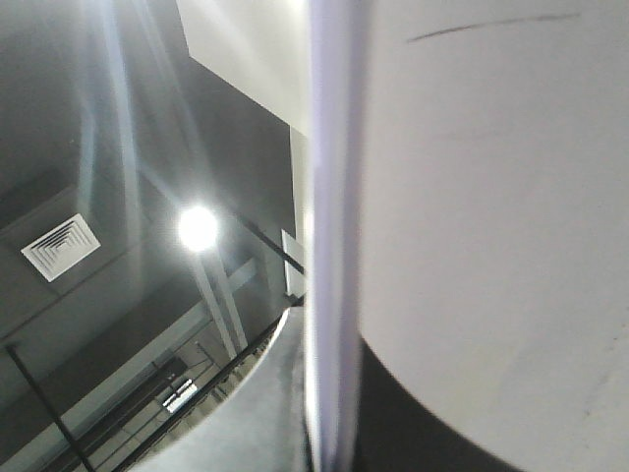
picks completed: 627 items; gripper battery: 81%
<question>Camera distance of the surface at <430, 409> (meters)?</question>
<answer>Roughly 0.227 meters.</answer>
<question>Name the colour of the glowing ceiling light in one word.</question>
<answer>White</answer>
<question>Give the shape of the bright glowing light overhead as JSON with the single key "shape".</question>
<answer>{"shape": "round"}</answer>
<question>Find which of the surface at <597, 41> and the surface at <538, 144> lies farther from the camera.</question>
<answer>The surface at <538, 144>.</answer>
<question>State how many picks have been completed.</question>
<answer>627 items</answer>
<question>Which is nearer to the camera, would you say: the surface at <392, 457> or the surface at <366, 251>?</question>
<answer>The surface at <392, 457>.</answer>
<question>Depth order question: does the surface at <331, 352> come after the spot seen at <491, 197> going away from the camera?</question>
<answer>No.</answer>
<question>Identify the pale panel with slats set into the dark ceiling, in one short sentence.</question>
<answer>It is a ceiling air vent.</answer>
